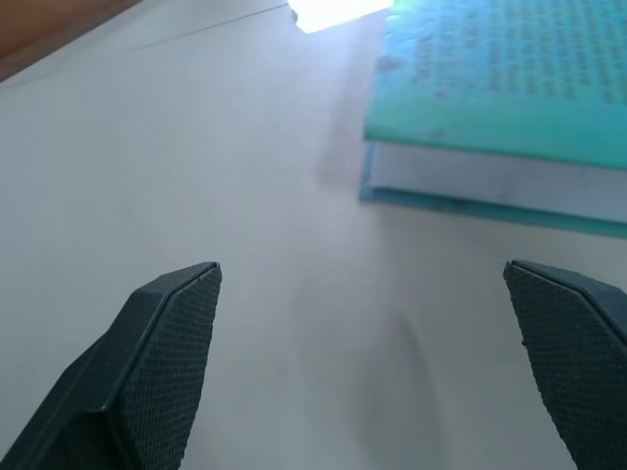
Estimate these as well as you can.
[request] Estimate the camera's range to the teal book at (519, 92). Report lengths in cm. Roughly is fine. Don't use digits.
[reply] Fifteen centimetres.
[request] Which is closer to the camera if you compare the spot at pixel (567, 78) and the spot at pixel (164, 306)?
[reply] The spot at pixel (164, 306).
[request] Where along the depth axis is the spot at pixel (402, 62), counting from the camera (cm)? Roughly is fine. Don't use digits.
[reply] Sixteen centimetres.
